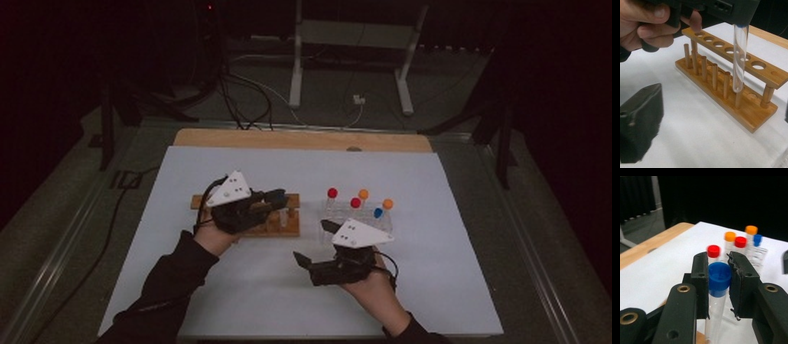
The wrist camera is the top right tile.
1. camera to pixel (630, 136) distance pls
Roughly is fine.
65 mm
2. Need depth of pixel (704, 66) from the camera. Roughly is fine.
286 mm
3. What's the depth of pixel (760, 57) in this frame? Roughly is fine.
403 mm
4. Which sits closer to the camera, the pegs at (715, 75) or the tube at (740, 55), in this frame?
the tube
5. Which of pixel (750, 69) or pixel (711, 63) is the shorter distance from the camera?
pixel (750, 69)
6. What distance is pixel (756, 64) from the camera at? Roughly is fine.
242 mm
